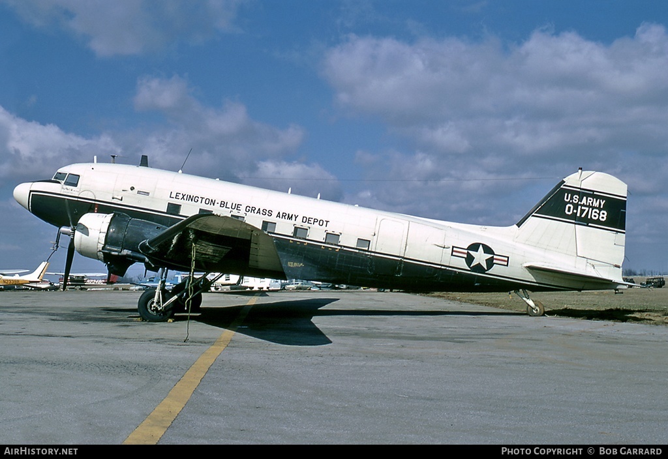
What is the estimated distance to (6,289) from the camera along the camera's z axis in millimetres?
46406

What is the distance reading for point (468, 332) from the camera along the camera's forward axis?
12641mm

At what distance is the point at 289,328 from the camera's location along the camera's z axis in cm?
1270

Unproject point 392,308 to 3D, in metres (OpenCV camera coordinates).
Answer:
(2.38, 3.23, 21.02)

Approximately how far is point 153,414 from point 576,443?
3.73 metres

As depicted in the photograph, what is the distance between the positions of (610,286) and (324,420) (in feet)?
47.1

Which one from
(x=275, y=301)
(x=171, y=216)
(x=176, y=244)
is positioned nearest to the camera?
(x=176, y=244)

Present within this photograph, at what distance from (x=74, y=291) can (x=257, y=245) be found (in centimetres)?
2808

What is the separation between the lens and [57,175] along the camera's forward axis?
1595 cm

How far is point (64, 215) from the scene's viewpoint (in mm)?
15539

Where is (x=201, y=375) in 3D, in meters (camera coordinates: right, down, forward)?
(-1.72, 1.89, 6.70)

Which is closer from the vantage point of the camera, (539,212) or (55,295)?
(539,212)

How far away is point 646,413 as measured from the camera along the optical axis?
17.3 feet

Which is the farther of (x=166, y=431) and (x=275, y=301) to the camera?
(x=275, y=301)

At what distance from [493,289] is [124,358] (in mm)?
11961

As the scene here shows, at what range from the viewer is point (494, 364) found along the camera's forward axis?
8125 millimetres

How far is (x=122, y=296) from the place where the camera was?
28.1 m

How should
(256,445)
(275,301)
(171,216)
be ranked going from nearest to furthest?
1. (256,445)
2. (171,216)
3. (275,301)

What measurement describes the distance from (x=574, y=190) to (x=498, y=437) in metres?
14.4

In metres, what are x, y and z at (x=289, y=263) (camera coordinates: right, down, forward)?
(-1.31, 1.00, 15.35)

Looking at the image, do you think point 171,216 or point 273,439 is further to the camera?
point 171,216

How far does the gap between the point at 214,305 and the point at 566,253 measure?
43.5 feet

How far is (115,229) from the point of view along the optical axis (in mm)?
13852
